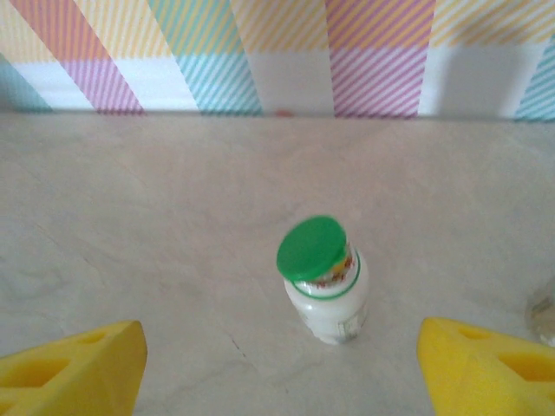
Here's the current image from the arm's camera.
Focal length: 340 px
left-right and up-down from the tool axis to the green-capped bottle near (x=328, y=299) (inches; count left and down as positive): (-1, 2)
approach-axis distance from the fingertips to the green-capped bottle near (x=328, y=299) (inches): 3
